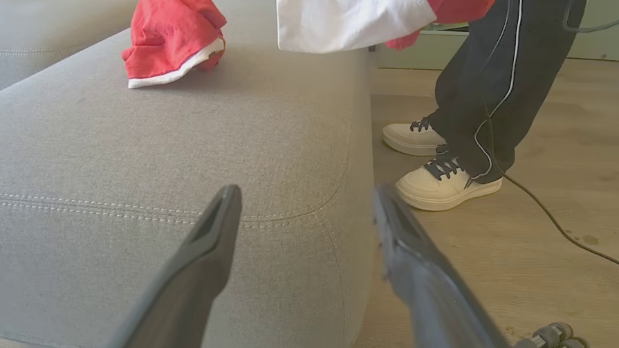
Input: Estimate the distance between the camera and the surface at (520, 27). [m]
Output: 0.553m.
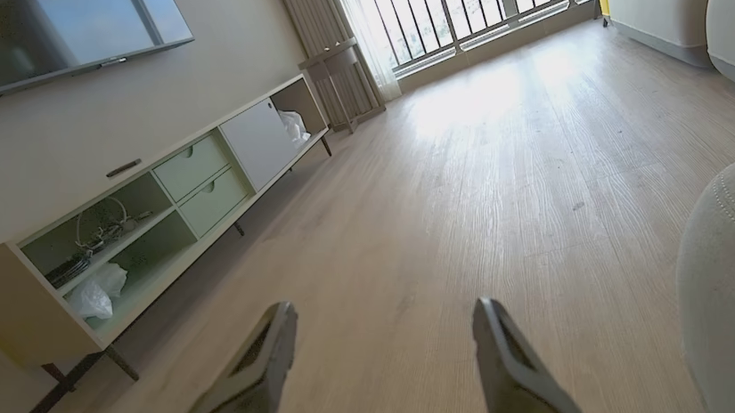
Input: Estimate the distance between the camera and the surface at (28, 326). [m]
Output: 1.163m.
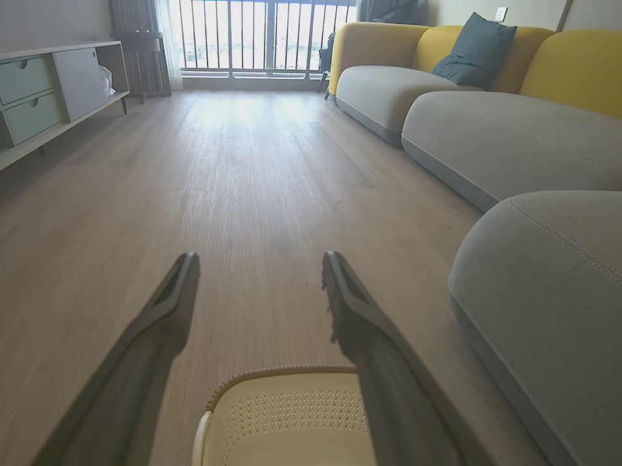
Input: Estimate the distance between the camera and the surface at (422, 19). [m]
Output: 2.845m.
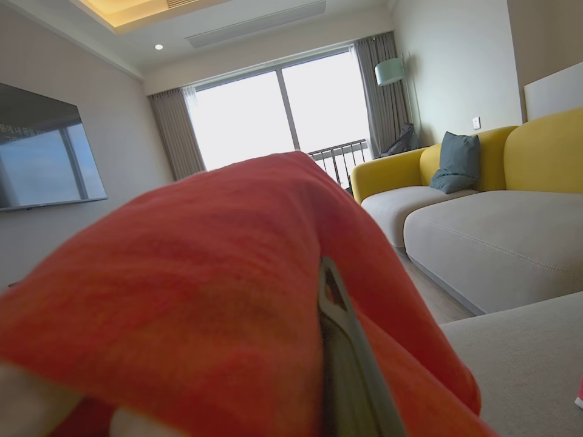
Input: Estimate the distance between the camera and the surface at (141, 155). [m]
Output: 2.916m.
